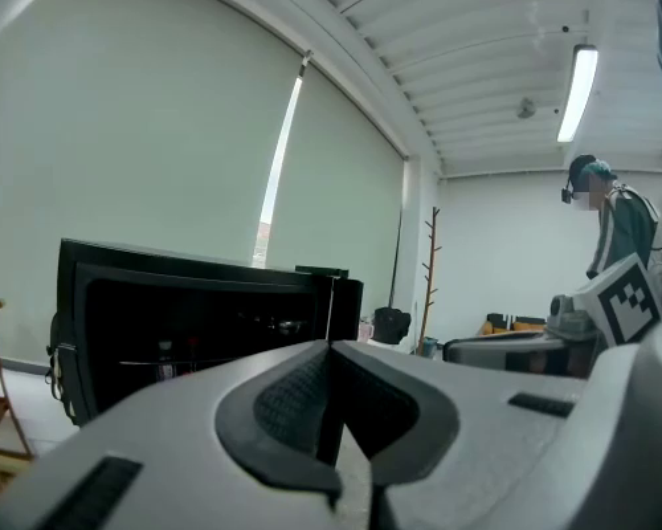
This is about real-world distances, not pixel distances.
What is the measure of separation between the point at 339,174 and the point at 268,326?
1.38 meters

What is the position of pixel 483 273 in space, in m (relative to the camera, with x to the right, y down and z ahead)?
(2.260, 0.170, 2.558)

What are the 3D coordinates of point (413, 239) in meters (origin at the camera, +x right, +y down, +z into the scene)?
(1.011, -0.304, 2.319)

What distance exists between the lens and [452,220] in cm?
285.1

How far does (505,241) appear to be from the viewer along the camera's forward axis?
7.796 ft

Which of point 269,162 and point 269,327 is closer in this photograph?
point 269,327

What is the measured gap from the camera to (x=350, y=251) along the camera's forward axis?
164.8cm

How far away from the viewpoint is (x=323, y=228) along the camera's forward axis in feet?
4.54

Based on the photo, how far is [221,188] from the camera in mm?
843

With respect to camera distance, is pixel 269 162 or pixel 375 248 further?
pixel 375 248

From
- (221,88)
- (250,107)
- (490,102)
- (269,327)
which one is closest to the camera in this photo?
(269,327)

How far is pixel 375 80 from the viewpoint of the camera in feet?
4.47

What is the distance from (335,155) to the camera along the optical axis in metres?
1.40

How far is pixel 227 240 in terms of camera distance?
0.90m

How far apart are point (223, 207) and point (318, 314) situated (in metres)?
0.80

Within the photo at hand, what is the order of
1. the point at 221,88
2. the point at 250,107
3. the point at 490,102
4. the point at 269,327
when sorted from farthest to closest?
the point at 490,102, the point at 250,107, the point at 221,88, the point at 269,327

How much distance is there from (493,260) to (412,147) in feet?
6.55

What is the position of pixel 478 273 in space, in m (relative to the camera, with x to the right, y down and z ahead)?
(2.194, 0.168, 2.601)

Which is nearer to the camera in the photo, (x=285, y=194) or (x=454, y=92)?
(x=285, y=194)

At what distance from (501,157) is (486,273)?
181.8 cm

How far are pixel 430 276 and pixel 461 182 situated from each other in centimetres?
213.5

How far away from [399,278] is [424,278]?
425mm

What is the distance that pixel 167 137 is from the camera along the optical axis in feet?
1.99
